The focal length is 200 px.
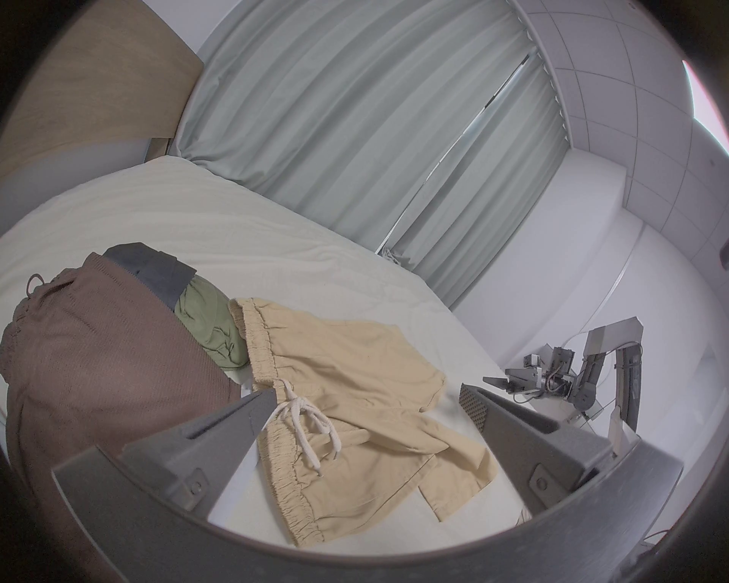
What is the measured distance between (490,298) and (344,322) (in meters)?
2.13

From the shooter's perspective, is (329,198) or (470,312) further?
(470,312)

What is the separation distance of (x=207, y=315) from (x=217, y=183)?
2.662ft

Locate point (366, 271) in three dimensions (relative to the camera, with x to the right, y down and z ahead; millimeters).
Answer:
(11, -96, 907)

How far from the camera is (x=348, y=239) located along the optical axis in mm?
1249

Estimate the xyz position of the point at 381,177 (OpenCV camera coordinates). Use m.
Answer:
(0.102, -0.699, 1.102)

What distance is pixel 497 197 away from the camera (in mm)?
1466

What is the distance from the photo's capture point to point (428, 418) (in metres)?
0.29

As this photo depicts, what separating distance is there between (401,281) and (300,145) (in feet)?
3.16

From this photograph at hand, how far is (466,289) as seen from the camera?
7.091ft

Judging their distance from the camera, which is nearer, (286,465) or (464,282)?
(286,465)

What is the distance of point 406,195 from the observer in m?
1.23

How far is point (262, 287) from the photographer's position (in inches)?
14.85

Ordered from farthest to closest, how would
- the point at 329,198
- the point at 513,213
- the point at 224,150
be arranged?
1. the point at 513,213
2. the point at 329,198
3. the point at 224,150

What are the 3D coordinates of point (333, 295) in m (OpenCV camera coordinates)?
(-0.083, 0.010, 0.536)

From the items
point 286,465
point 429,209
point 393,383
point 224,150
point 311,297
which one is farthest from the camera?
point 429,209

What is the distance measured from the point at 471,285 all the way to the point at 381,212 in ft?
4.96

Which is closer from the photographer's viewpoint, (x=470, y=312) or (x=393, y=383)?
(x=393, y=383)

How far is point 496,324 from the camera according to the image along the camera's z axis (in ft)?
6.38

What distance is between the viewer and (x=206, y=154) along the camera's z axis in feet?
2.19

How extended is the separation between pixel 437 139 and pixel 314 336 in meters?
1.40

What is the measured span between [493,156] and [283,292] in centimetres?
176.0

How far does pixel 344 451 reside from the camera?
0.22 metres
